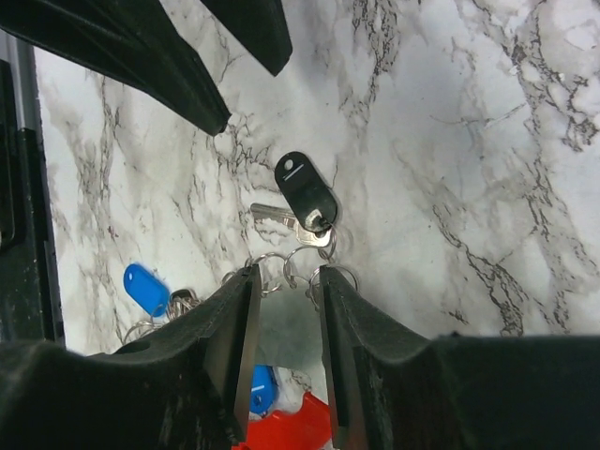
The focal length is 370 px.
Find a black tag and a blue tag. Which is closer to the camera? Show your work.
Black tag: pixel (311, 201), depth ≈ 19.2 cm
Blue tag: pixel (151, 294), depth ≈ 24.1 cm
Depths: 19.2 < 24.1
Answer: black tag
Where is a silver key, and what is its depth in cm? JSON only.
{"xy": [261, 211], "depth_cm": 20.8}
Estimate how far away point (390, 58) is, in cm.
17.9
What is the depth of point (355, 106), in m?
0.19
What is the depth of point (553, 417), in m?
0.03
